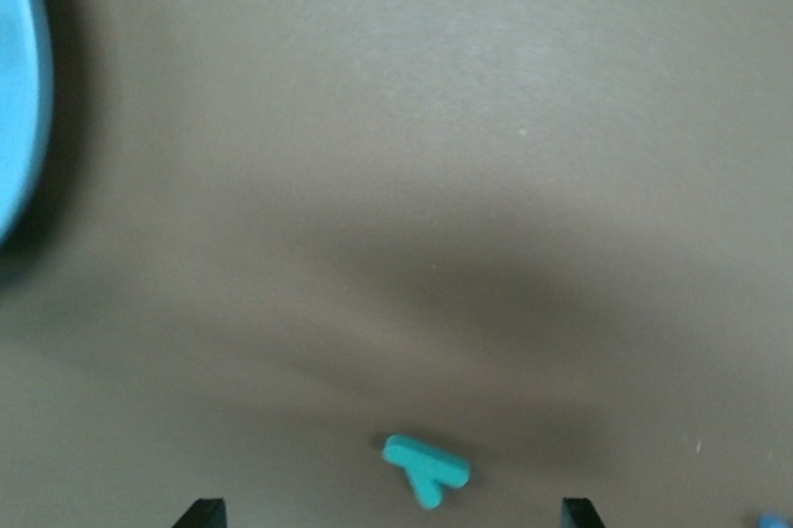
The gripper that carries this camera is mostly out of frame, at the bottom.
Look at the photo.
Compared with the fingertips, the blue plate located at (6, 82) sits off to the side by 13.6 centimeters to the left.
Moving straight along its axis, the tool tip reaches the level of the blue plate located at (6, 82) after 4.1 centimeters.
The vertical component of the blue plate located at (6, 82)'s offset from the gripper axis, in the wrist image, is 13.3 centimeters up.
